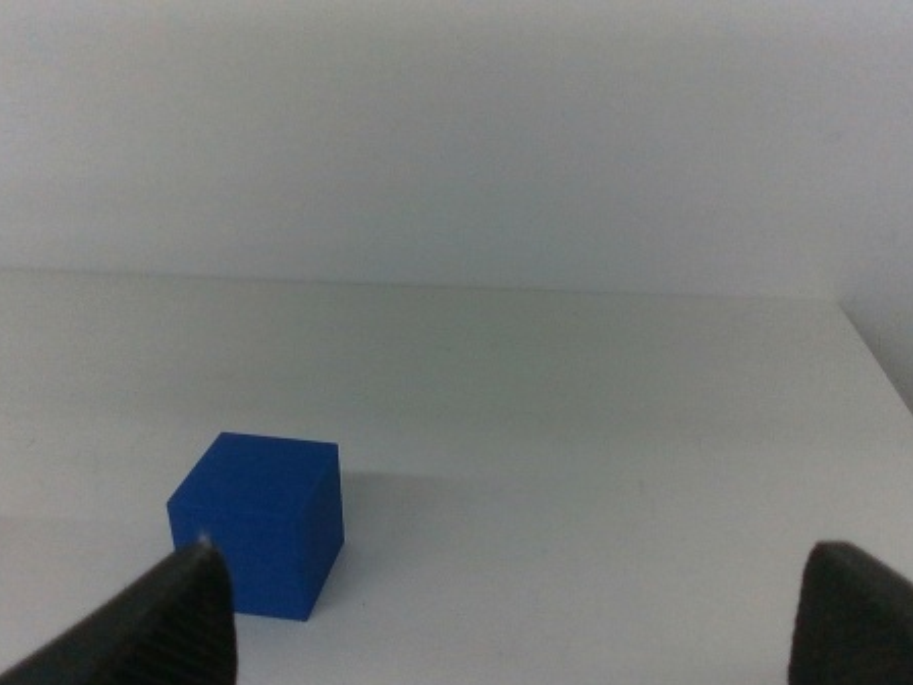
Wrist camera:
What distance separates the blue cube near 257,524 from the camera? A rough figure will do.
The camera is 34 centimetres from the blue cube near 257,524.
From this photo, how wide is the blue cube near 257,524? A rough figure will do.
About 7 centimetres.
